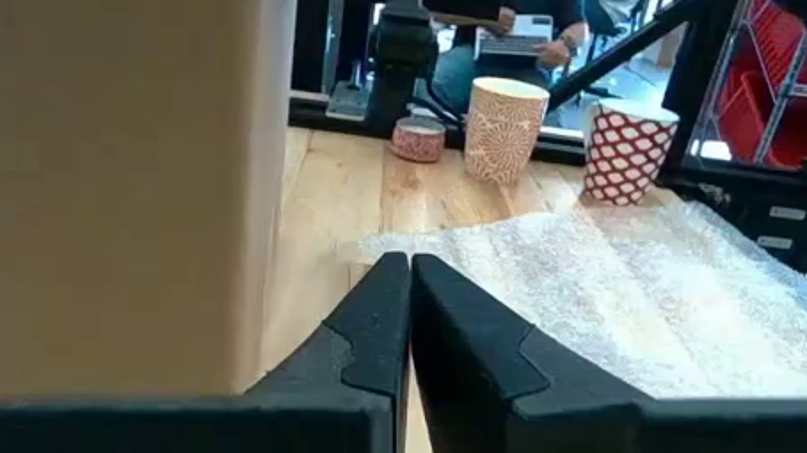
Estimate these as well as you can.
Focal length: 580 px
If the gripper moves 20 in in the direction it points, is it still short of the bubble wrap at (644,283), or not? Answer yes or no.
No

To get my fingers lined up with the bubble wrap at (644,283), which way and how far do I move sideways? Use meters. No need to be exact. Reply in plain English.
To line the gripper up with the bubble wrap at (644,283), it needs to move 0.22 m to the right.

